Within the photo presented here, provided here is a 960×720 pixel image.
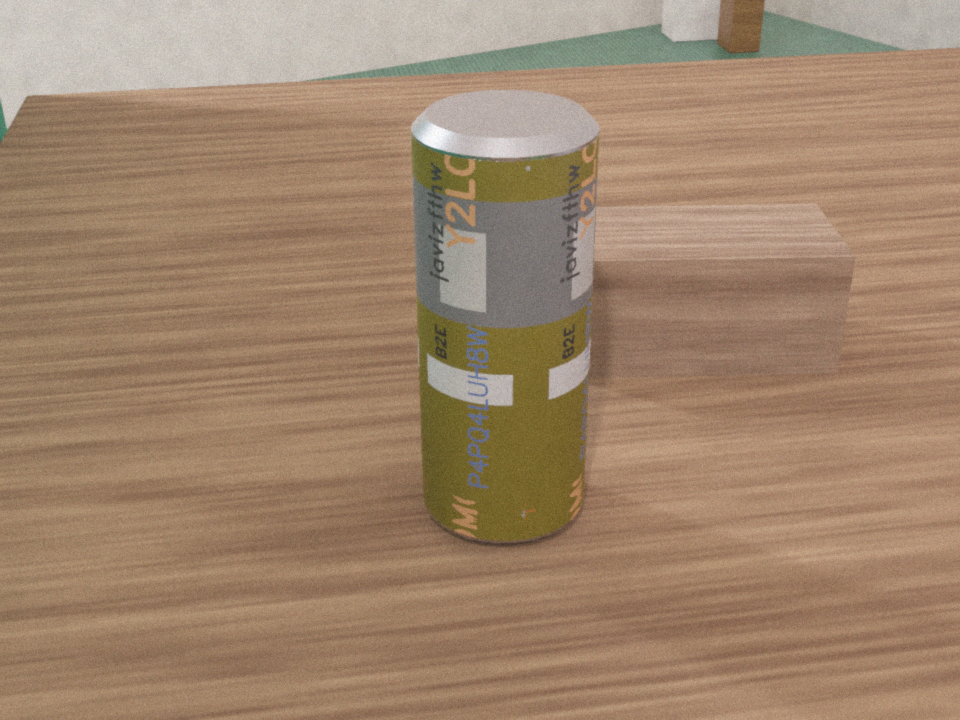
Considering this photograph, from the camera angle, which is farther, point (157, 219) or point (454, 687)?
point (157, 219)

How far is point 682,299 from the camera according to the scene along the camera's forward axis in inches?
18.18

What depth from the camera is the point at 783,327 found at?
1.538 ft

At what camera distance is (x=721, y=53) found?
3.24 m

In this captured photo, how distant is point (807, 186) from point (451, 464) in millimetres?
371

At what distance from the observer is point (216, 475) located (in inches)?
16.49

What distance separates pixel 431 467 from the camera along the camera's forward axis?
1.247ft

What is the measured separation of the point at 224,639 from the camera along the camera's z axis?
0.35 meters

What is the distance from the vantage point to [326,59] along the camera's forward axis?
9.976 feet

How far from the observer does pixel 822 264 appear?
0.46 metres

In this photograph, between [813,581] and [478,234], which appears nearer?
[478,234]

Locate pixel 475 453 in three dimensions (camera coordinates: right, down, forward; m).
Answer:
(-0.001, 0.028, 0.364)

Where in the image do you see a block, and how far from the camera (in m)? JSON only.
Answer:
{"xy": [717, 291], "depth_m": 0.461}

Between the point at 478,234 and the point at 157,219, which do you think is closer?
the point at 478,234

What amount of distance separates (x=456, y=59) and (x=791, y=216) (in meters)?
2.82

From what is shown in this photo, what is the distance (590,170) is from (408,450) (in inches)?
5.57

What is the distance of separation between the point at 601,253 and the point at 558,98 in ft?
0.38

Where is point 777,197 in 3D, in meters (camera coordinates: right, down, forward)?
(0.160, -0.087, 0.649)
